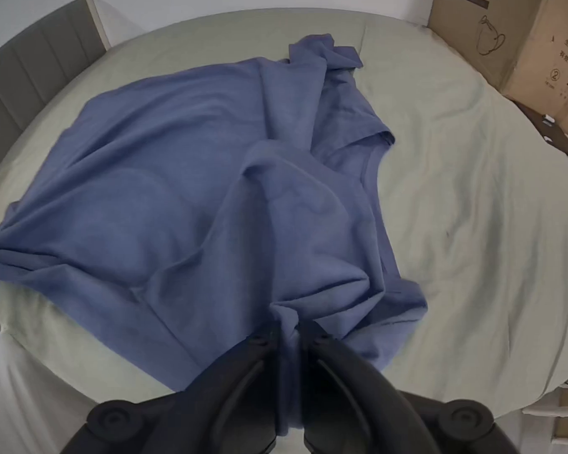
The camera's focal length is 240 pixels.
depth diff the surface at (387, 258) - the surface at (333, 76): -0.123 meters
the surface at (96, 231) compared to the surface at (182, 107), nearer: The surface at (96, 231)
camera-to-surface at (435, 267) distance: 0.172 meters
